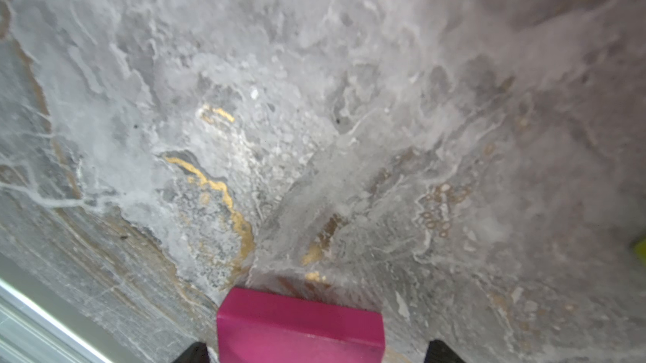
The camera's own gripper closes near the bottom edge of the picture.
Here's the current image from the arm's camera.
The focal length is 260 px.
sideways offset the magenta block vs gripper
Answer: Left by 7 mm
Could you estimate how far the magenta block is from the camera?
A. 89 mm
B. 44 mm
C. 22 mm
D. 181 mm
Answer: A
